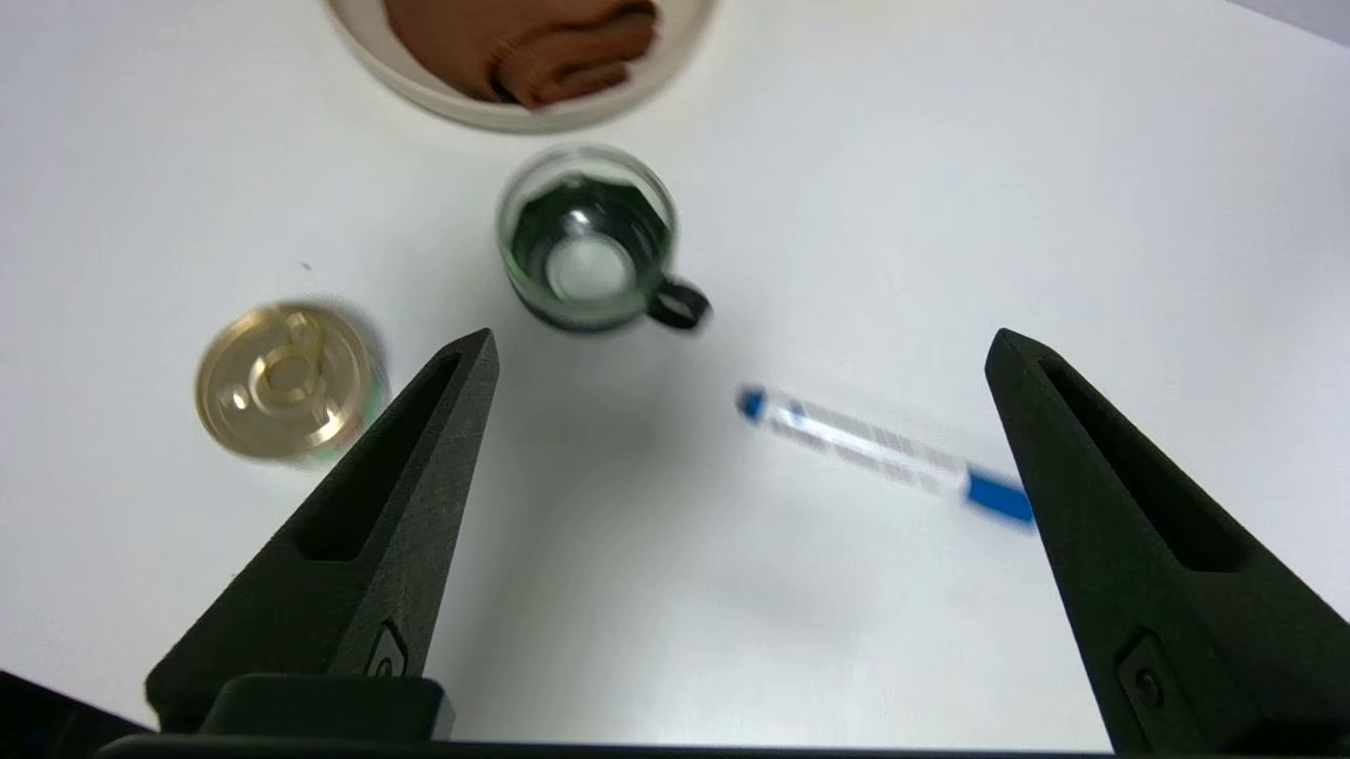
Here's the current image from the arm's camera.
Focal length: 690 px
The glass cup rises 4.6 cm from the tabletop.
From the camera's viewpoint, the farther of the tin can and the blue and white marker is the blue and white marker.
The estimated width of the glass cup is 7.8 cm.
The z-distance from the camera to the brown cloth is 34.8 cm.
